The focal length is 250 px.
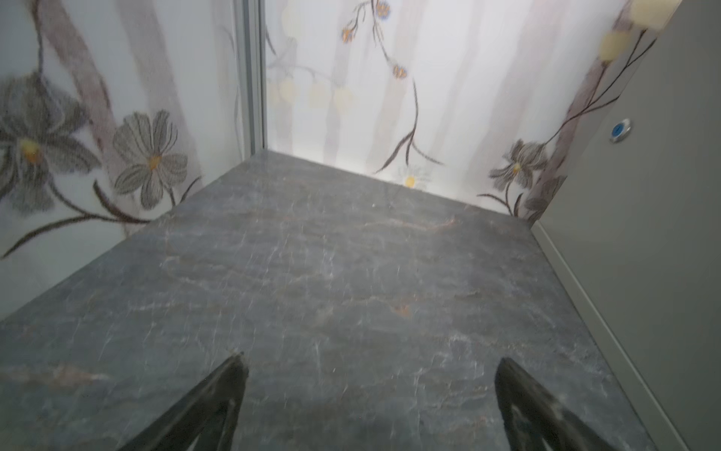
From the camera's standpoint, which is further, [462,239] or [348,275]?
[462,239]

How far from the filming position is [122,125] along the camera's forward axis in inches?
10.51

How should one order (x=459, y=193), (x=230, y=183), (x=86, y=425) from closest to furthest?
(x=86, y=425) → (x=230, y=183) → (x=459, y=193)

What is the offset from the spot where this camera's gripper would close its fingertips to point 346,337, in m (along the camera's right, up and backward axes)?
(-0.018, -0.040, -0.119)

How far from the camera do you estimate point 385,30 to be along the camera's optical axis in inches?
15.78

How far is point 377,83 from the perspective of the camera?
0.438m

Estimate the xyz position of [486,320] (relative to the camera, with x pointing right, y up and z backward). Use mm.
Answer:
(122, -94, -259)

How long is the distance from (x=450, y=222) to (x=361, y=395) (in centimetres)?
28.7

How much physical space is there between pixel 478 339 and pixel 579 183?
277mm

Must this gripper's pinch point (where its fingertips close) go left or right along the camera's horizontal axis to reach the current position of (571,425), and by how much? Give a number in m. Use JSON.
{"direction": "right", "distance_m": 0.052}

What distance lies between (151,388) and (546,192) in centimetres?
60.7

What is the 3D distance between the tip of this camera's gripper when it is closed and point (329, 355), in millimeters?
118

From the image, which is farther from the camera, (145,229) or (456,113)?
(456,113)

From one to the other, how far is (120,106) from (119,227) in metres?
0.123

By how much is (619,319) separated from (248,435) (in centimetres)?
34.0

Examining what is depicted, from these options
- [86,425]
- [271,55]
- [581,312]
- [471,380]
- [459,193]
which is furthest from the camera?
[459,193]

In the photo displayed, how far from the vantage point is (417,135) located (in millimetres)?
472

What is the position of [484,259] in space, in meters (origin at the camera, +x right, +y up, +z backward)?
(0.158, -0.047, -0.343)

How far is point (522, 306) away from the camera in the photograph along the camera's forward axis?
28.6 cm

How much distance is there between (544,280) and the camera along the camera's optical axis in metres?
0.332

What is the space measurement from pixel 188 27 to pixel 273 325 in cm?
35.6

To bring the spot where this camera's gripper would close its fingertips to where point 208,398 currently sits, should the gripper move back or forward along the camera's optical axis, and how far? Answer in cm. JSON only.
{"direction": "back", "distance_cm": 2.0}

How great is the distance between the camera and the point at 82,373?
0.158 meters

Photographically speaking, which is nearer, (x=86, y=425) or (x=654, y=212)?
(x=86, y=425)

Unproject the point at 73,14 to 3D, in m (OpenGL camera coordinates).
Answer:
(-0.248, 0.163, -0.211)

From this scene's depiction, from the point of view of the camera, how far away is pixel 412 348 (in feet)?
0.716

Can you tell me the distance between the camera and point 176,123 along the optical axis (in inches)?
12.96
